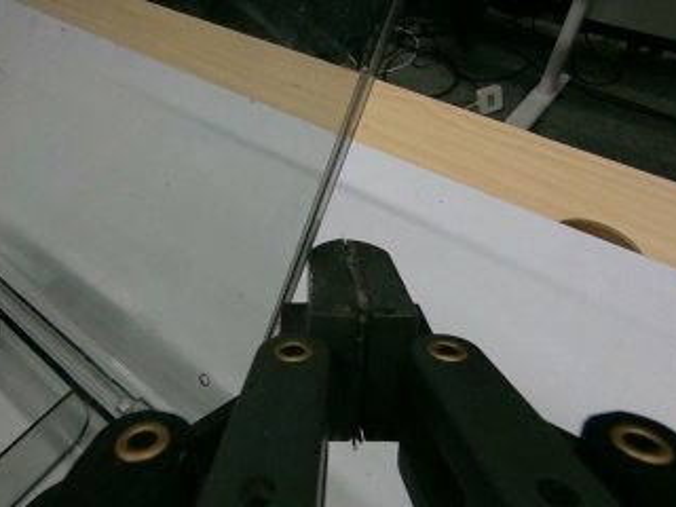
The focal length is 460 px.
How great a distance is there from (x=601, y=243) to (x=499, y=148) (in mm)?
103

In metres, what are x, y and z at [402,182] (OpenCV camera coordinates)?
(0.033, -0.037, 0.243)

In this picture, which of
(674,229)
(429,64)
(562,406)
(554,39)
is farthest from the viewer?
(554,39)

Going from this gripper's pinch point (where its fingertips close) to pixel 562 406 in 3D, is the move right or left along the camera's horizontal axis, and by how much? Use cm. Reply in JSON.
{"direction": "right", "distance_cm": 7.9}

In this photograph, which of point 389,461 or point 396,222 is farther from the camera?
point 396,222

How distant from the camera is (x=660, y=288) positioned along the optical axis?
20.3cm

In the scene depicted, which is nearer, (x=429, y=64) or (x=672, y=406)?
(x=672, y=406)

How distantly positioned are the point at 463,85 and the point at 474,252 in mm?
1388

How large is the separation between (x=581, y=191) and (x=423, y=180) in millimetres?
103

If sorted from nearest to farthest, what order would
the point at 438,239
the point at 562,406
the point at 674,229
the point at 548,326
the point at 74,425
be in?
the point at 74,425, the point at 562,406, the point at 548,326, the point at 438,239, the point at 674,229

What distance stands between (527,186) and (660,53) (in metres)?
1.73

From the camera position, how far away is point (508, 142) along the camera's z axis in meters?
0.30

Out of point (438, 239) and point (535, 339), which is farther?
point (438, 239)

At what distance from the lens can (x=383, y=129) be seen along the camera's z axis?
30.8cm

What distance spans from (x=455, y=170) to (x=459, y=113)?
0.06 meters

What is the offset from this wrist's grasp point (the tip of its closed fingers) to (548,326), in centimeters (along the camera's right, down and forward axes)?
(8.3, 2.3, 7.7)

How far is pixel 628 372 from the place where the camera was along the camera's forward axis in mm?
178

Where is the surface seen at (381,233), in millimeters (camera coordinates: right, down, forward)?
(20, -10, 220)

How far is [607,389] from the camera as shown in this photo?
0.17 meters

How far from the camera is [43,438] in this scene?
135 millimetres

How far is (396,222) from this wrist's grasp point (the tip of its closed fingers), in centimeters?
11.7

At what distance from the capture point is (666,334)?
0.19 meters

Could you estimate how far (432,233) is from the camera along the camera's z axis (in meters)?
0.22

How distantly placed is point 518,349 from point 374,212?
0.09 meters

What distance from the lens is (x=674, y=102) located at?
1.44 m

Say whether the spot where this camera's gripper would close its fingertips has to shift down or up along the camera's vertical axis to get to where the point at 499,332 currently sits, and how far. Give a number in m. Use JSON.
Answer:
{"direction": "down", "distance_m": 0.025}

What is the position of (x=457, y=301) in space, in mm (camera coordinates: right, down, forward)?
(50, 20, 197)
